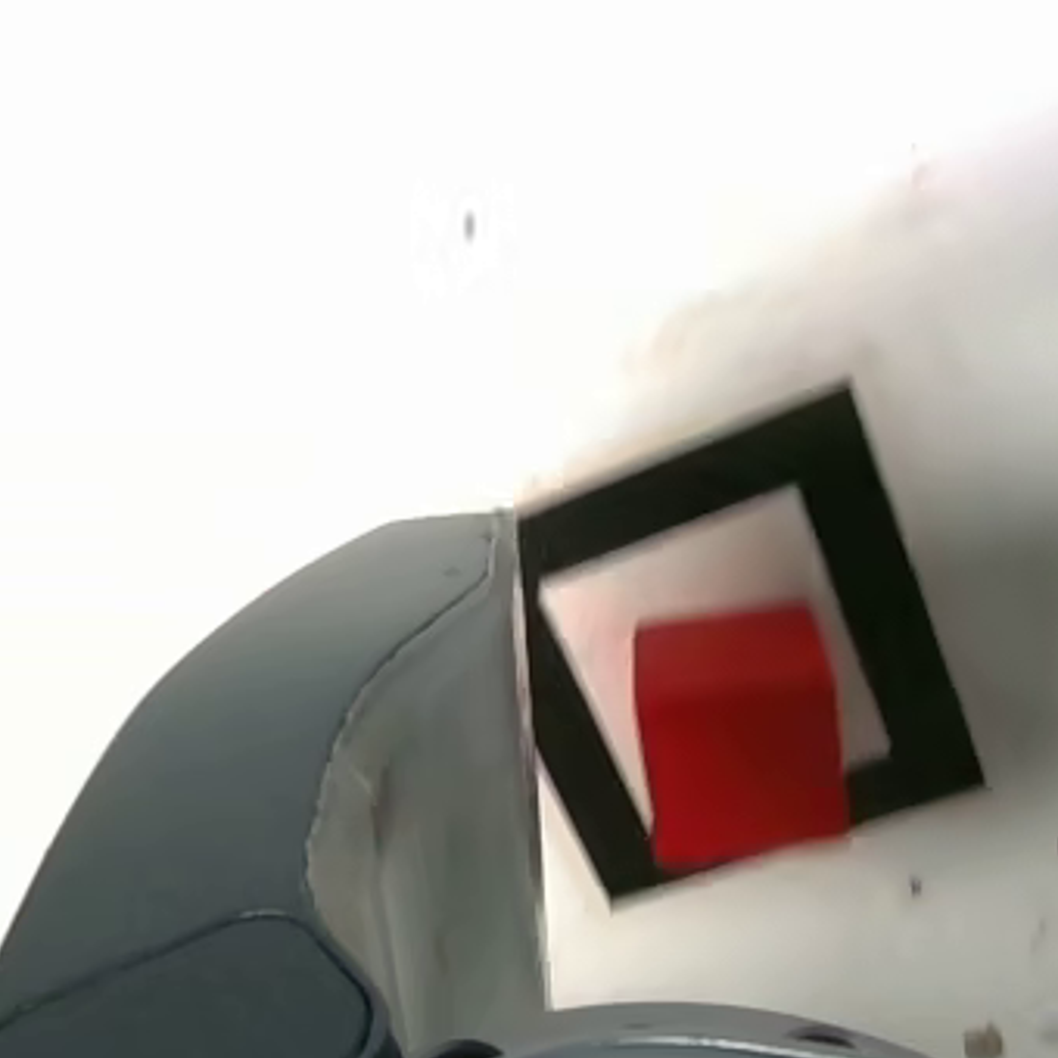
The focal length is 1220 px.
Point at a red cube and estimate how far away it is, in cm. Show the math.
Position in the image: (732, 686)
Edge pixels: (725, 613), (755, 854)
Apparent size = √((755 - 725)² + (854 - 613)²) = 243 px
Physical size ≈ 5.3 cm
Distance = focal length · physical size / apparent size = 1220 · 5.3 / 243 = 26.6 cm
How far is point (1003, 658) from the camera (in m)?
0.275
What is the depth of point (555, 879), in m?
0.311
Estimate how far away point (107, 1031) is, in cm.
6.9
